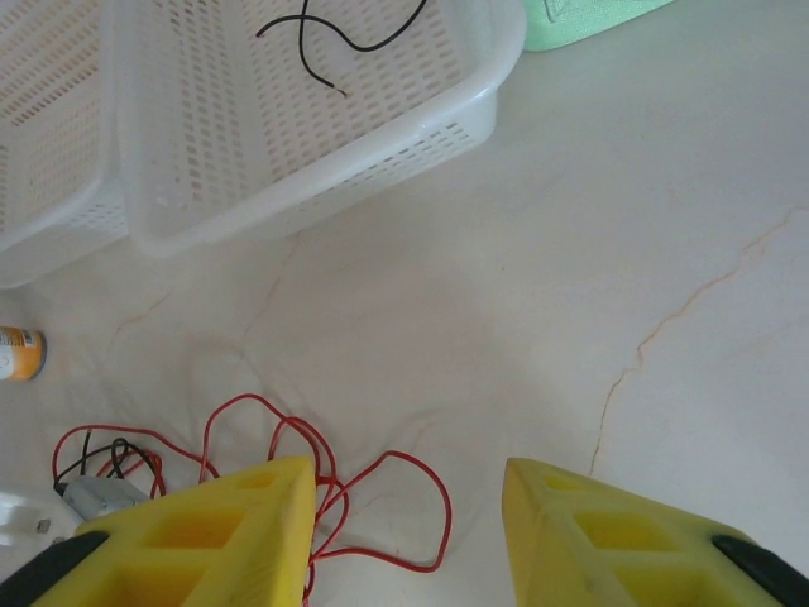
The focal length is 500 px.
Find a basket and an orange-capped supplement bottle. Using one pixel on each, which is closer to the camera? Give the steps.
Basket: pixel (234, 139), depth ≈ 40.4 cm
Orange-capped supplement bottle: pixel (23, 348), depth ≈ 48.9 cm
Compare the depths: 40.4 < 48.9
Closer: basket
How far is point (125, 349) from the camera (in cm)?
45.6
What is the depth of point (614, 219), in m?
0.290
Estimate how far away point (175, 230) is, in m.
0.323
